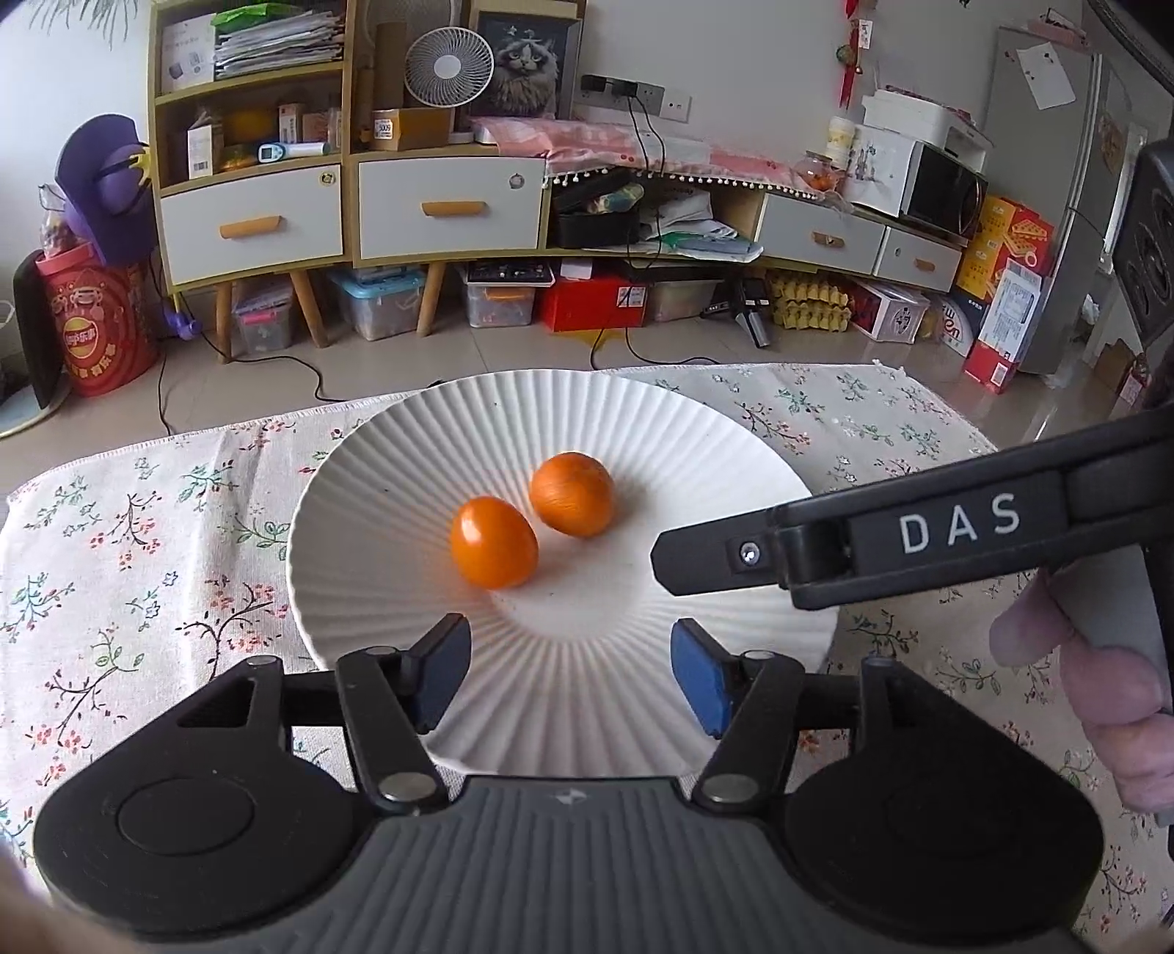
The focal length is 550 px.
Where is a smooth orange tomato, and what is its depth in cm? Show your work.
Location: (491, 538)
Opposite edges: (487, 496), (499, 588)
Span in pixels = √((499 - 487)² + (588 - 496)²) = 93 px
Physical span ≈ 3.5 cm
Depth = focal length × physical span / span in pixels = 550 × 3.5 / 93 = 20.7 cm
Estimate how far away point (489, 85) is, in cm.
95.8
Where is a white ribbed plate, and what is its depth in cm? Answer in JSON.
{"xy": [569, 687], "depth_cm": 17.4}
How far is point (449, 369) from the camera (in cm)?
102.5
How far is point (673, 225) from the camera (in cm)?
111.5
